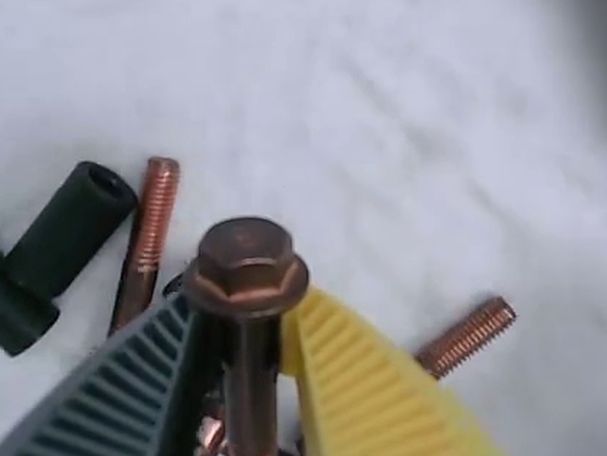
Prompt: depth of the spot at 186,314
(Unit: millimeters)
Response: It's roughly 118 millimeters from the lens.

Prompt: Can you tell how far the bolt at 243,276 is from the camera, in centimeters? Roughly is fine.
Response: 11 centimeters.

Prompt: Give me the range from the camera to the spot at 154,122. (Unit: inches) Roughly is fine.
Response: That's 7 inches.

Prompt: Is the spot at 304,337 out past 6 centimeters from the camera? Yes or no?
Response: Yes.

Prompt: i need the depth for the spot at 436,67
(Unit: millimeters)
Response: It's about 166 millimeters away.

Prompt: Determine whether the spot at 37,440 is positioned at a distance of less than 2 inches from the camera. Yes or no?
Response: No.

